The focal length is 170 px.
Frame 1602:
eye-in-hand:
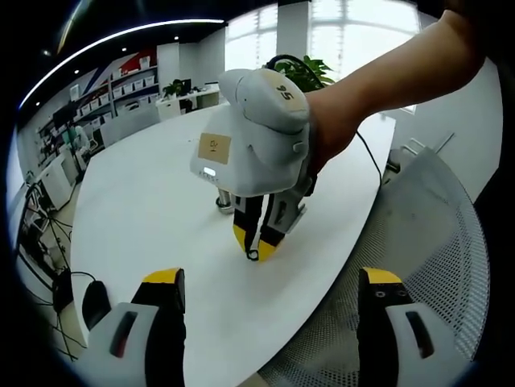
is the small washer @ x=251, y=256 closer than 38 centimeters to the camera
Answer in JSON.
{"value": true}
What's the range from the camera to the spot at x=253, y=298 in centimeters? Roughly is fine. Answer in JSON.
{"value_cm": 18}
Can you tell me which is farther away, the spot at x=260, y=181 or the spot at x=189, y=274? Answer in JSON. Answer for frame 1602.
{"value": "spot at x=189, y=274"}
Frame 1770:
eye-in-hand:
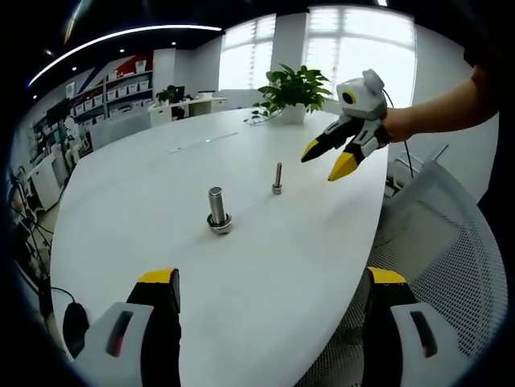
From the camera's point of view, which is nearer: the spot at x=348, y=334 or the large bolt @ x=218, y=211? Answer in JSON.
{"value": "spot at x=348, y=334"}
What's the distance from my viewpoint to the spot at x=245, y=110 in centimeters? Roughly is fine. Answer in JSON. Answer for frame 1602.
{"value_cm": 7}
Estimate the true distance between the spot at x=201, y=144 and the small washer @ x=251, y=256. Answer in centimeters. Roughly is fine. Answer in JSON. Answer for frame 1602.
{"value_cm": 17}
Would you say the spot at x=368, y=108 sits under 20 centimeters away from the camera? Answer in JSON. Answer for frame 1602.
{"value": true}
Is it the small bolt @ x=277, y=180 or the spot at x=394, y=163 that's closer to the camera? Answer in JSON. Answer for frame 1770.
{"value": "small bolt @ x=277, y=180"}
